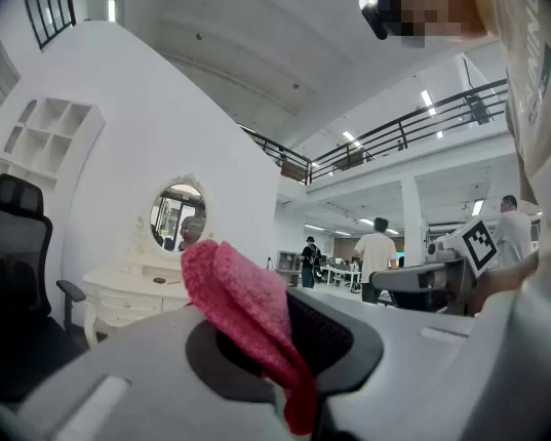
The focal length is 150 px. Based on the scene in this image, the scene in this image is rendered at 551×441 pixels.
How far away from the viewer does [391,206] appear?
391.5cm

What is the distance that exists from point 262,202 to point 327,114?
4373mm

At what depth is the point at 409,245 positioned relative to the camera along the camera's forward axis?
1840 mm

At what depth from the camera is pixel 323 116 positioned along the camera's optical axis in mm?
4198

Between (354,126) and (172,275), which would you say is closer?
(172,275)

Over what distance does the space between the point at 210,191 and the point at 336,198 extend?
9.770 ft

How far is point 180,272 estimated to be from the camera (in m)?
1.076

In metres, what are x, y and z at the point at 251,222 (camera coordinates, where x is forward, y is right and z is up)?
(1.575, -0.244, -0.016)

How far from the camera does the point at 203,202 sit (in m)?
1.330

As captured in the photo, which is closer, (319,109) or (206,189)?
(206,189)

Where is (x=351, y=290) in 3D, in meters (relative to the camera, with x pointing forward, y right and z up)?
(5.237, 2.854, -2.699)

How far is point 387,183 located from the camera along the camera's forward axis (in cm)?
226.0

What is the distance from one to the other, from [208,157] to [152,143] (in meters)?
0.552

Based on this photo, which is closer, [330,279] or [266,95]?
[266,95]

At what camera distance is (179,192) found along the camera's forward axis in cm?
122.0

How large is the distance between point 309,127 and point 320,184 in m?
2.547

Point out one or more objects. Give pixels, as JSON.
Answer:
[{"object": "cloth", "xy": [243, 307]}]

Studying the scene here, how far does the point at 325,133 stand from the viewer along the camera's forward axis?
5236 mm
